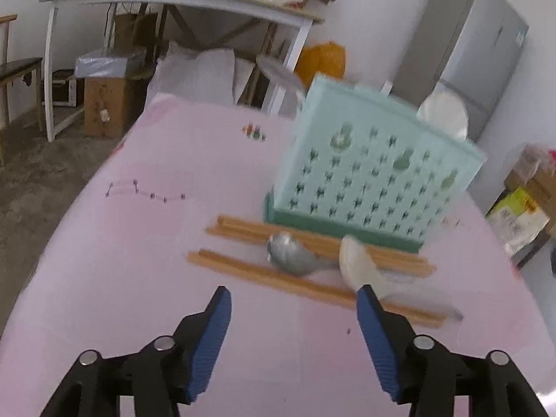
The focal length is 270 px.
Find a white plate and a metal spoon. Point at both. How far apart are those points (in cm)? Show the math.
White plate: pixel (443, 114), depth ≈ 23.1 cm
Metal spoon: pixel (293, 253), depth ≈ 21.8 cm
Difference in the image plane ≈ 20.4 cm
Depth difference = 23.1 − 21.8 = 1.3 cm
Total distance = √(difference in the image plane² + depth difference²) = √(20.4² + 1.3²) = 20.4 cm
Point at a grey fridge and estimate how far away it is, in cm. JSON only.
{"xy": [466, 50], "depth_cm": 122.0}
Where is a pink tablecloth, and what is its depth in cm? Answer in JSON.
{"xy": [139, 217], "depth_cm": 20.5}
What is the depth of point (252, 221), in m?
0.24
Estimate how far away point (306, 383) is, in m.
0.15
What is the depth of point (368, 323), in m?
0.10
